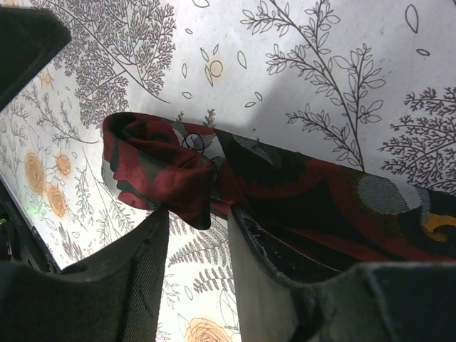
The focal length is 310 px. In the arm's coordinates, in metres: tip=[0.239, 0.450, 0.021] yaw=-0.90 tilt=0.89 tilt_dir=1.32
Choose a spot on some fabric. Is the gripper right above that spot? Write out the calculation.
Fabric: at (179, 165)
Where the gripper would land: (207, 208)
Gap right in the picture ≈ -0.001 m
Gap up in the picture ≈ 0.024 m
Picture right, in the arm's axes = (cos(yaw), sin(yaw)) = (cos(-0.90), sin(-0.90)) = (0.622, -0.783)
Picture up, in the arm's axes = (-sin(yaw), cos(yaw)) = (0.783, 0.622)
Move = gap right · picture right + gap up · picture up = -0.001 · (0.622, -0.783) + 0.024 · (0.783, 0.622) = (0.018, 0.016) m
Goal = tip + move = (0.239, 0.450) + (0.018, 0.016) = (0.257, 0.466) m
Distance to move = √(0.018² + 0.016²) = 0.024 m
Lined up (within 0.02 m)? 0.024 ≥ 0.02, so no
